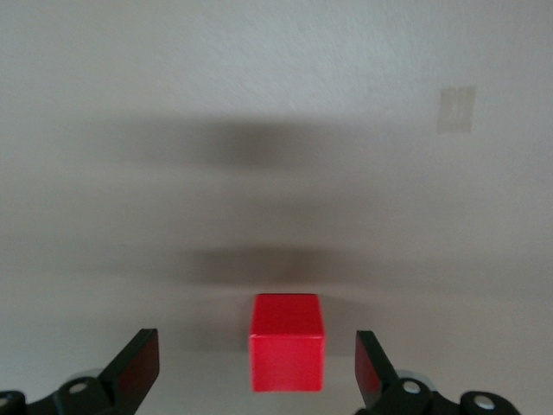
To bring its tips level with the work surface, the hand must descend 8.8cm.
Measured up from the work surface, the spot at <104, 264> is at 0.0cm.
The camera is 22.4cm above the work surface.
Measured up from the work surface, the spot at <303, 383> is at 5.1cm.
